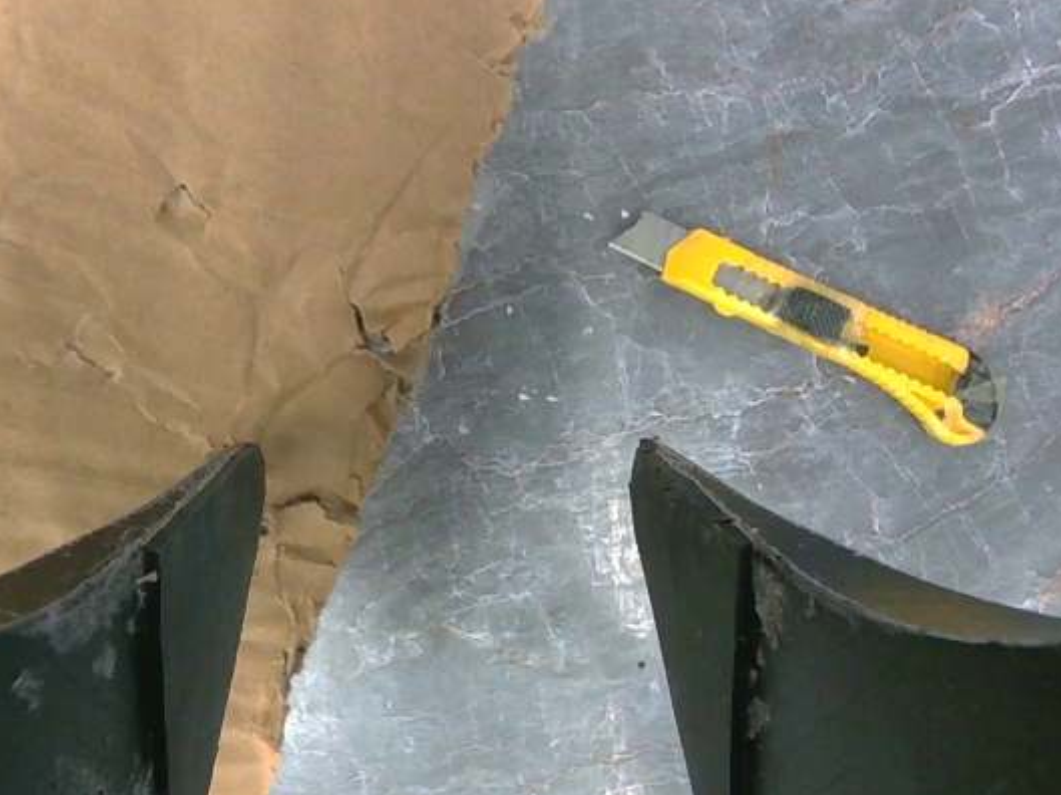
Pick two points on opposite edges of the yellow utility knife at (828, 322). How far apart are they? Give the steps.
True size: about 14.3 cm
Opposite edges: (642, 216), (994, 417)
Apparent size = sqrt((994 - 642)^2 + (417 - 216)^2) = 405 px
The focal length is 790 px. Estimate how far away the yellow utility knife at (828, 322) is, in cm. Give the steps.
Depth = focal length * true size / apparent size = 790 * 14.3 / 405 = 27.9 cm
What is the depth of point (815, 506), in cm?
28.9
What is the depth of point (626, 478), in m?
0.29
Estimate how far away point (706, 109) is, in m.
0.29
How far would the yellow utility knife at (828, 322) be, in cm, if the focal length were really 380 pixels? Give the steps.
Depth = focal length * true size / apparent size = 380 * 14.3 / 405 = 13.4 cm
